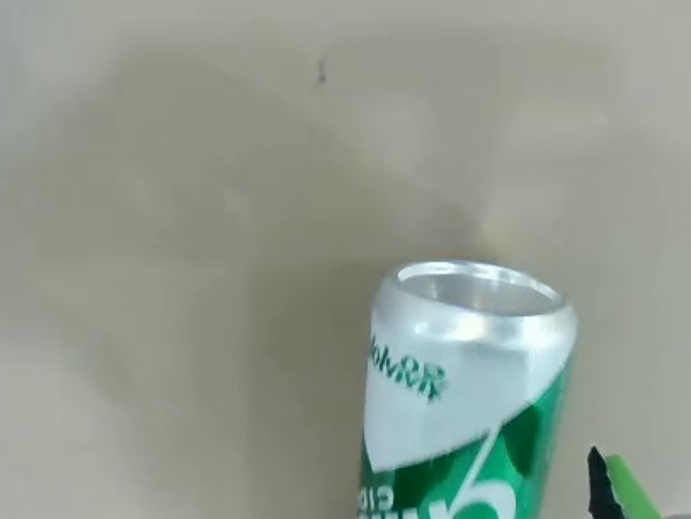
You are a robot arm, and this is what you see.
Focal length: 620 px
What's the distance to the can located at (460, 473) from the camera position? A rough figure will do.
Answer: The camera is 14 centimetres from the can located at (460, 473).
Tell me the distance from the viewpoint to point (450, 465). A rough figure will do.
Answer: About 14 centimetres.
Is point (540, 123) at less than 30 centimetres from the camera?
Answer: Yes
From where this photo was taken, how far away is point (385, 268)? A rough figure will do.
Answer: It's roughly 18 centimetres from the lens.
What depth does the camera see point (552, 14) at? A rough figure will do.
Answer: Close to 16 centimetres.
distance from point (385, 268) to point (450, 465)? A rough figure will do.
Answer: Roughly 6 centimetres.
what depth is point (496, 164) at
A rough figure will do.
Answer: 17 centimetres or so.
